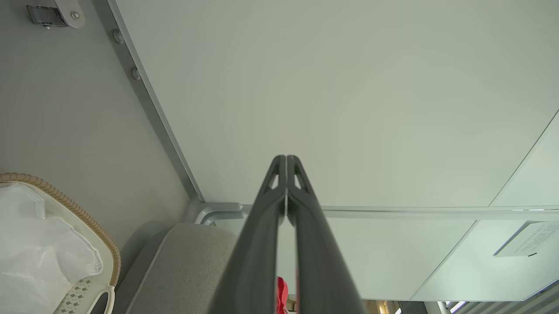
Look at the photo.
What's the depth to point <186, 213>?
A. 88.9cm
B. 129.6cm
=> A.
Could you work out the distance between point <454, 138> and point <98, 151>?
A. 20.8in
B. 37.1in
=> B.
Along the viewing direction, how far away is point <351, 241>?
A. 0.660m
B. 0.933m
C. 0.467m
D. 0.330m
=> B.
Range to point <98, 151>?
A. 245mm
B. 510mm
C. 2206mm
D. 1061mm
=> B.
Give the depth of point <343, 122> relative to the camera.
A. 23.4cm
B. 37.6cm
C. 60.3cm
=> C.
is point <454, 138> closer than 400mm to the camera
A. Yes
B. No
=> B.
